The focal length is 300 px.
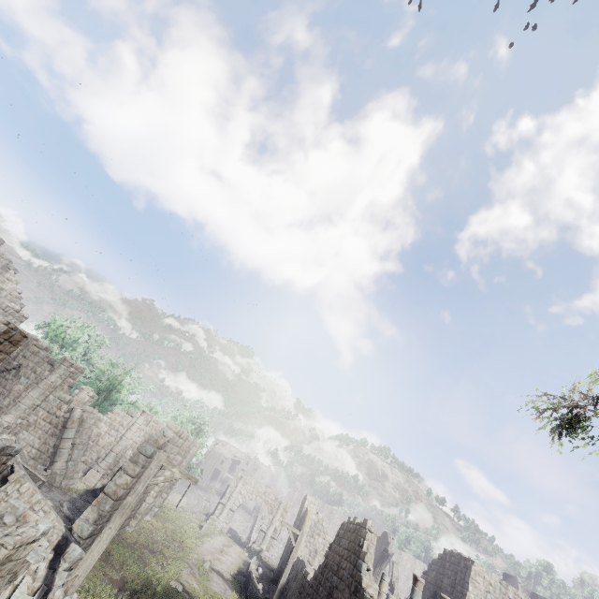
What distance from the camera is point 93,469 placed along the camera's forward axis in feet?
74.2

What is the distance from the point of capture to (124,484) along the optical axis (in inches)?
529

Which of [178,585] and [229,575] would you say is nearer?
[178,585]

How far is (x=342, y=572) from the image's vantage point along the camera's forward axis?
1565 cm

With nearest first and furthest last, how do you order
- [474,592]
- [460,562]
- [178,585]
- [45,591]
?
[45,591], [178,585], [474,592], [460,562]

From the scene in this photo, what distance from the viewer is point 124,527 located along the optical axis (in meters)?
17.6

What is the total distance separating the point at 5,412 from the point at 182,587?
1580 centimetres

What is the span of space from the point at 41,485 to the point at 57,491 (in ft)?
5.86

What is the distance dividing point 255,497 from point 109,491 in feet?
91.9

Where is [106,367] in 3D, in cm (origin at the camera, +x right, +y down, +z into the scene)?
(-2018, 708, 3127)

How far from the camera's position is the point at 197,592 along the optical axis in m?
15.3

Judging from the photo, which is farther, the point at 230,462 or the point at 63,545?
the point at 230,462

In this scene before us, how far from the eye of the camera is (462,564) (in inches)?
825

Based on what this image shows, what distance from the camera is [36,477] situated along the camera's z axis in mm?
15992

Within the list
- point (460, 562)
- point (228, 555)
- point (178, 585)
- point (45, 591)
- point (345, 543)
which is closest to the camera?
point (45, 591)

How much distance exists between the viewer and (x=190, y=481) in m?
9.12

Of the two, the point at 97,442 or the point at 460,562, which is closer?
the point at 460,562

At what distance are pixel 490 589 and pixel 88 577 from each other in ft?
79.7

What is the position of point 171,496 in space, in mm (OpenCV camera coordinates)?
(-18782, 28964, 44031)

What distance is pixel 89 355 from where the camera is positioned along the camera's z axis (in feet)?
130

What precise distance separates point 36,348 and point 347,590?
25.1 metres

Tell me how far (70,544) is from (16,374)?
1620 centimetres

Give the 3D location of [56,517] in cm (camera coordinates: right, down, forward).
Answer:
(-914, 819, 1127)
